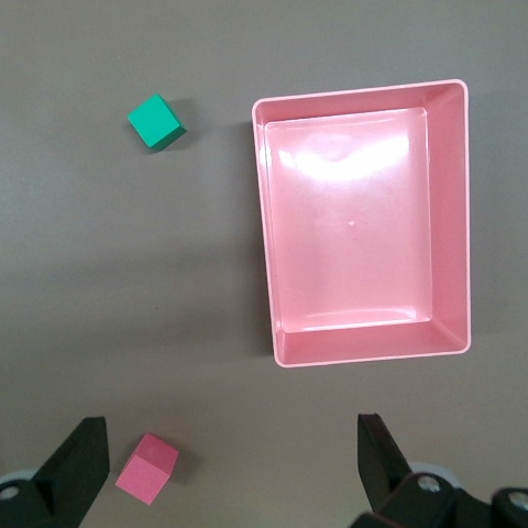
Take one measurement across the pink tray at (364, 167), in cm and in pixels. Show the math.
Real size ≈ 32.2 cm
Edge pixels: (358, 90), (383, 358)
Apparent size = √((383 - 358)² + (358 - 90)²) = 269 px
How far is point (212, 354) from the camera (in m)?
0.636
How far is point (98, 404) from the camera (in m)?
0.657
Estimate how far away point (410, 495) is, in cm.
10.0
